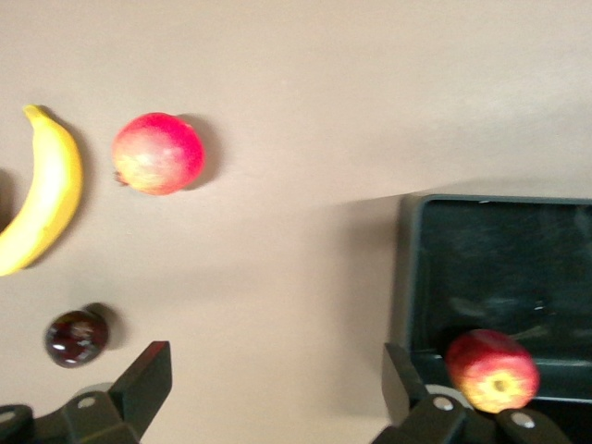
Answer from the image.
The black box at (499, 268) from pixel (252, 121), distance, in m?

approximately 0.295m

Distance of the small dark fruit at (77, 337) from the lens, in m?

approximately 0.371m

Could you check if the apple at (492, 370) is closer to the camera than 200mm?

no

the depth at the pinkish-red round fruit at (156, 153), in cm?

approximately 30.5cm

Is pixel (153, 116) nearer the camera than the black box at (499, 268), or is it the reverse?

pixel (153, 116)

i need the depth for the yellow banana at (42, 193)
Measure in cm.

approximately 35.6cm

